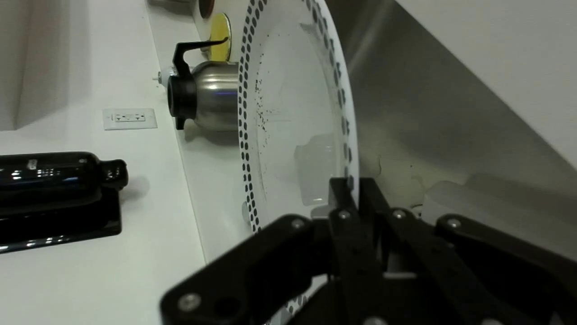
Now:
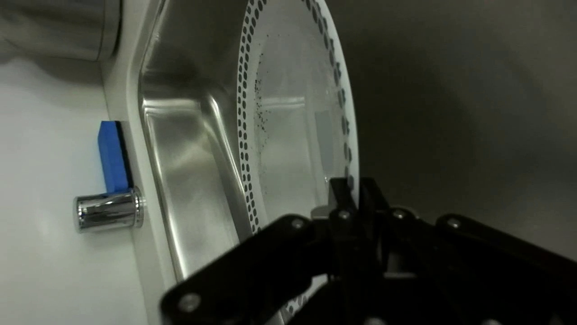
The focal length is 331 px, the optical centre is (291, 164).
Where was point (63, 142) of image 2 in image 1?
[224, 178]
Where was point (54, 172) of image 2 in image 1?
[224, 194]
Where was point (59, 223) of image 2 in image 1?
[231, 220]
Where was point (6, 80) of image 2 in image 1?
[193, 148]
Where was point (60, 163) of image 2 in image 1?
[225, 189]
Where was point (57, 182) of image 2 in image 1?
[226, 199]
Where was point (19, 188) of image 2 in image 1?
[210, 203]
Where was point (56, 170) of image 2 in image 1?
[224, 193]
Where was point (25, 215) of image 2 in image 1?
[215, 216]
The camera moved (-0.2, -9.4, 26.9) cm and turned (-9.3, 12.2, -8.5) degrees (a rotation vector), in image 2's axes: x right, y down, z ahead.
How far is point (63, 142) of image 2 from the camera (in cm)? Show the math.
Match in image 1: (224, 178)
Lens distortion: small
With the camera's turn undone = (224, 178) rotated by (9.3, -12.2, 8.5) degrees = (148, 107)
Shift in x = 148 - 63 = 85 px
Pixels from centre = 148 - 291 = -143 px
Depth = (focal length * move right - pixels from centre * move ahead) / shift = (331 * (-0.2) - (-143) * 26.9) / 85 = (-66.2 - (-3846.7)) / 85 = 3780.5 / 85 = 44.5 cm
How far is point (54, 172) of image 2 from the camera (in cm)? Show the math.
Match in image 1: (224, 194)
Lens distortion: small
With the camera's turn undone = (224, 194) rotated by (9.3, -12.2, 8.5) degrees = (146, 124)
Shift in x = 146 - 54 = 92 px
Pixels from centre = 146 - 291 = -145 px
Depth = (focal length * move right - pixels from centre * move ahead) / shift = (331 * (-0.2) - (-145) * 26.9) / 92 = (-66.2 - (-3900.5)) / 92 = 3834.3 / 92 = 41.7 cm
